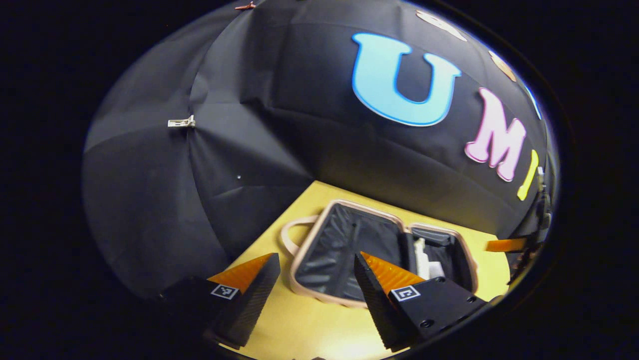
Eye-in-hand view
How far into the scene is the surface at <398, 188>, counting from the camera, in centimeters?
around 52.5 centimeters
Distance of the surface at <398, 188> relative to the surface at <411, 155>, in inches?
around 6.3 inches
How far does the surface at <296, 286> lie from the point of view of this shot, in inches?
around 8.2 inches
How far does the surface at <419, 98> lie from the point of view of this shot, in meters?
around 0.293 meters
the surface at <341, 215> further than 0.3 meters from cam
yes
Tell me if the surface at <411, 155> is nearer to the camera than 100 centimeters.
yes
